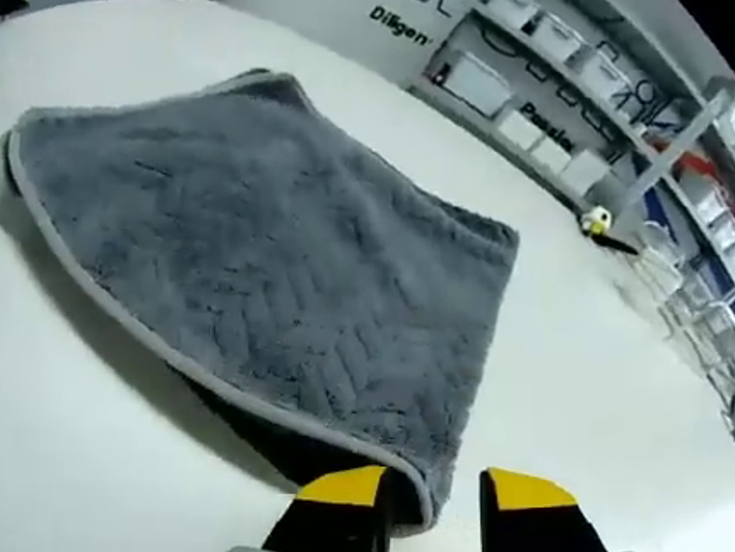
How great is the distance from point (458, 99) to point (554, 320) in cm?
198.0

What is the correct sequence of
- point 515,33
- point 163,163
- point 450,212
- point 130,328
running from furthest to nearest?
point 515,33 > point 450,212 > point 163,163 > point 130,328

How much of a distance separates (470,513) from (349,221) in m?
0.200

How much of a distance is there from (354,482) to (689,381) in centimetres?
87.0

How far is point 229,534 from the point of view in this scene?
4.07 inches

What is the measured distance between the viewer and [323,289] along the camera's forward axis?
8.16 inches

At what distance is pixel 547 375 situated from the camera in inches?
10.96

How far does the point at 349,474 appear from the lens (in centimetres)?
9.7

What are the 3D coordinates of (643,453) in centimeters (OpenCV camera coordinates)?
(28.2, 18.5, 26.2)

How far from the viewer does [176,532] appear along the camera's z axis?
0.308 ft

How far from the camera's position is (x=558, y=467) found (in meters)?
0.202

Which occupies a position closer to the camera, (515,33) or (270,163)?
(270,163)

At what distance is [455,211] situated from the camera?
13.59 inches

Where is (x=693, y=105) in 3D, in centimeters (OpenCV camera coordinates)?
(203.7, -122.1, 144.7)

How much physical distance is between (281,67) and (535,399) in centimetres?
60.1

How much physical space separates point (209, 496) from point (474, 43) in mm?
2686

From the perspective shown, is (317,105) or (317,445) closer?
(317,445)

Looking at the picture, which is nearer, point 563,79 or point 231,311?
point 231,311

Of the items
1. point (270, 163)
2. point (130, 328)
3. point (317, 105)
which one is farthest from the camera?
point (317, 105)

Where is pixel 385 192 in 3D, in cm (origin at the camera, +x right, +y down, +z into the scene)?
(1.4, -7.4, 31.2)

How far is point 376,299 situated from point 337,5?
266.7 centimetres

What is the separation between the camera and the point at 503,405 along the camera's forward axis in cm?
22.5

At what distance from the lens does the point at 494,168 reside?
760 mm
